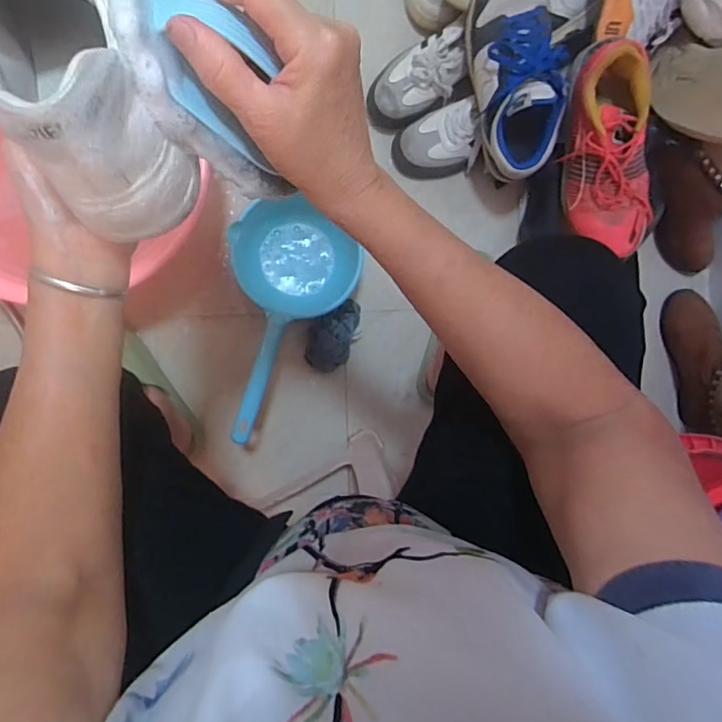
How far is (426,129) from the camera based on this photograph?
75.5cm

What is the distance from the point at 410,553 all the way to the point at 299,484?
500 mm

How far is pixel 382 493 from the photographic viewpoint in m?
0.624

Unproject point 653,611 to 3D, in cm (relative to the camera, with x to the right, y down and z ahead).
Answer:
(12.4, 10.6, 22.6)

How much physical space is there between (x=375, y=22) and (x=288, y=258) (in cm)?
39.9

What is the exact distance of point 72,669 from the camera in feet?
0.843

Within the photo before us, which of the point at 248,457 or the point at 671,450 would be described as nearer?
the point at 671,450

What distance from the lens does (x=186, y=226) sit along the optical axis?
0.621m

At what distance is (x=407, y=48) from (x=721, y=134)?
45.2 centimetres

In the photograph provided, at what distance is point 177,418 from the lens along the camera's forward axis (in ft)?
2.399

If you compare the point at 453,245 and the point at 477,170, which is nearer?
the point at 453,245

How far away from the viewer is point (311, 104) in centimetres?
23.6

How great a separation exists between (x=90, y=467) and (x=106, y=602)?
8.6 cm

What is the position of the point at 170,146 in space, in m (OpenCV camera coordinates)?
(-0.099, -0.111, 0.249)

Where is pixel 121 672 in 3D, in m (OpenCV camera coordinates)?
(-0.141, 0.182, 0.296)

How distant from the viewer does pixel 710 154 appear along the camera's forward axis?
2.469 feet

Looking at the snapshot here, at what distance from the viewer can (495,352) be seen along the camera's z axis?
30.4 centimetres

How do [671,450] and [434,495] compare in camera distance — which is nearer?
[671,450]

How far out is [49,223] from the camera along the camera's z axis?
0.908 ft

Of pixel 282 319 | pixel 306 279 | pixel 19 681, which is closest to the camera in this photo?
pixel 19 681

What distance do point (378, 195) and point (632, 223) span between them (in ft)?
1.920

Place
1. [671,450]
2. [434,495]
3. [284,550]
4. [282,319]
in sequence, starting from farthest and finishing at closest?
1. [282,319]
2. [434,495]
3. [284,550]
4. [671,450]

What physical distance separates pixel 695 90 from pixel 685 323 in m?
0.358
